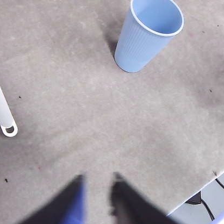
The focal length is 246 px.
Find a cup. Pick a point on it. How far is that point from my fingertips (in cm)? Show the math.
Where the fingertips would meet: at (98, 180), depth ≈ 13.3 cm
Cup: at (148, 35), depth ≈ 34.1 cm
Ahead = object depth − fingertip depth = 34.1 − 13.3 = 20.8 cm
Right of the fingertips ≈ 6.9 cm
Down from the fingertips ≈ -15.8 cm
Total distance = √(ahead² + right² + down²) = √(20.8² + 6.9² + (-15.8)²) = 27.0 cm
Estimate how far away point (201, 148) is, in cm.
41.4
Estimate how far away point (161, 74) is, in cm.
45.4
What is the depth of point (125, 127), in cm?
39.0
